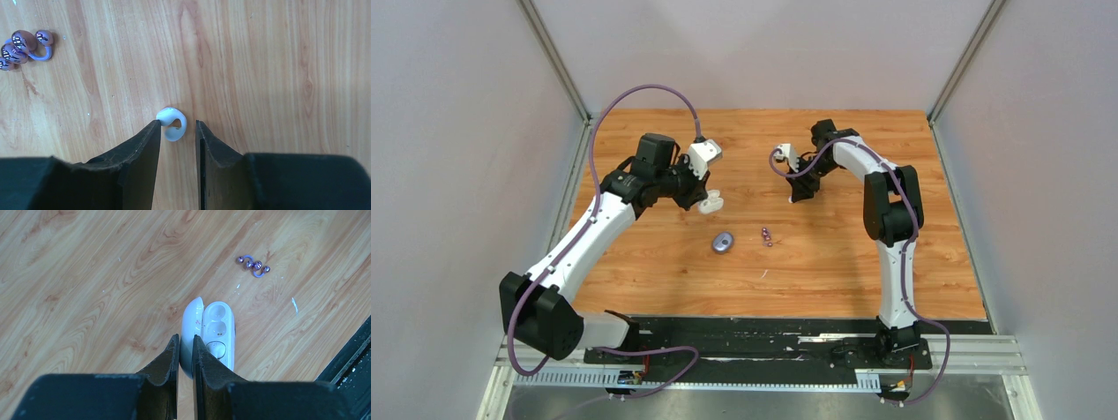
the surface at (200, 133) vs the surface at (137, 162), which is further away The surface at (200, 133)
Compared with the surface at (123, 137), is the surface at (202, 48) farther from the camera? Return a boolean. False
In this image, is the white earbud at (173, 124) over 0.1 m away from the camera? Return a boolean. True
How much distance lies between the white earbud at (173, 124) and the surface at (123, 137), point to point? About 0.050 m
